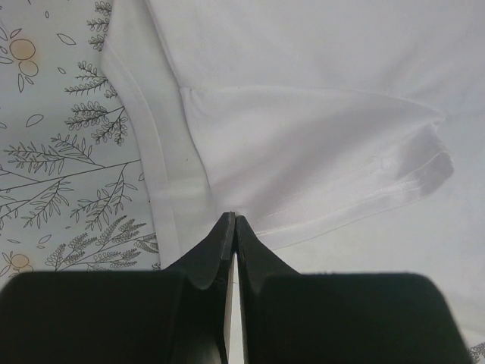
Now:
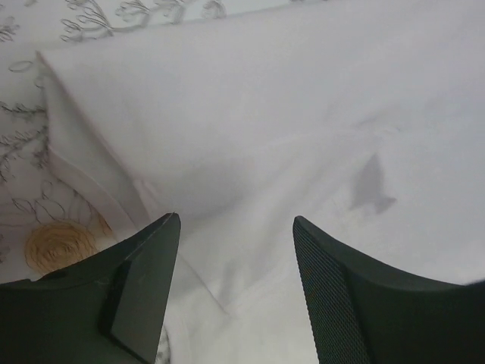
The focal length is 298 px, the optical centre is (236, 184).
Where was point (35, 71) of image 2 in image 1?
out of view
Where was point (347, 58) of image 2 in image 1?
out of view
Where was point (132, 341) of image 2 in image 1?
on the gripper
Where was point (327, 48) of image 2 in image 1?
out of view
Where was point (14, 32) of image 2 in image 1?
out of view
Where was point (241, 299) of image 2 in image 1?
[213, 78]
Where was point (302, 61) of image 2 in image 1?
out of view
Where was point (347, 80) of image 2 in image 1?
out of view
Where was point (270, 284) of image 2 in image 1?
[250, 73]
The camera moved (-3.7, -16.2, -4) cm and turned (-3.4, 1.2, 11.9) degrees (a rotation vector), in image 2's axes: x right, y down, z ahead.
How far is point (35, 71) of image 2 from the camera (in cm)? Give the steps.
Same point in image 1: out of view, so can't triangulate
Depth by eye ≈ 15.5 cm
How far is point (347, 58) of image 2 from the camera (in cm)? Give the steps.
Same point in image 1: out of view, so can't triangulate
Depth by eye ≈ 20.3 cm
